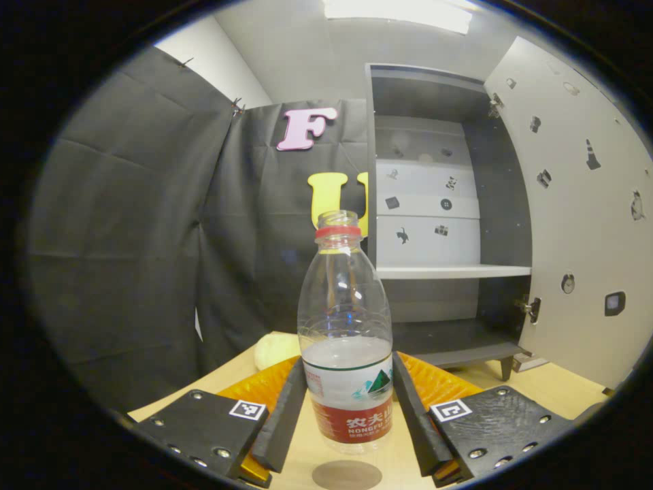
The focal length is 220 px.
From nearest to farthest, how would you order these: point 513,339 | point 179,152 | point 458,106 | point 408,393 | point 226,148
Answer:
point 408,393 → point 513,339 → point 458,106 → point 179,152 → point 226,148

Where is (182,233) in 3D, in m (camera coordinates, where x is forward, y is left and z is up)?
(0.717, 0.576, 0.054)

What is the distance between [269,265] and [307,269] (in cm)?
15.1

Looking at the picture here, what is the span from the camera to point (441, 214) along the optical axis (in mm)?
591

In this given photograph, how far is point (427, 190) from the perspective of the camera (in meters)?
0.61

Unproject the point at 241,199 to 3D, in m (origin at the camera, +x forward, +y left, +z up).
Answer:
(0.838, 0.362, 0.214)

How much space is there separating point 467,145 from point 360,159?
1.476ft

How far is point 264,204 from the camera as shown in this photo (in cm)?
83.2

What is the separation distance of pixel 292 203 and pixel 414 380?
0.80m

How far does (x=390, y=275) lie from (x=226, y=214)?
745 millimetres

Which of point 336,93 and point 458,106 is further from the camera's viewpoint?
point 336,93

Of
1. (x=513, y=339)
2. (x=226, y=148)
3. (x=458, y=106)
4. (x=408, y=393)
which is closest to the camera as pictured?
(x=408, y=393)

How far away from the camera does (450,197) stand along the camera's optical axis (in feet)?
1.93

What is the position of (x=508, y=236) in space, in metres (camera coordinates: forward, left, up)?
(0.397, -0.453, 0.026)

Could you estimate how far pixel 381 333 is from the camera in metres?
0.11

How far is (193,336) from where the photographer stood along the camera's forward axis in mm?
685

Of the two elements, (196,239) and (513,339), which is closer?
(513,339)

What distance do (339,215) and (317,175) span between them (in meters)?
0.75

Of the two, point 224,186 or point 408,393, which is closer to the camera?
point 408,393

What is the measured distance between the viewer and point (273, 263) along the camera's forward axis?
79.6cm

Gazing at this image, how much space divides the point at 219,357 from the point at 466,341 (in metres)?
0.99

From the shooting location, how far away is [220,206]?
82.9cm

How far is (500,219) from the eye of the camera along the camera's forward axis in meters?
0.44
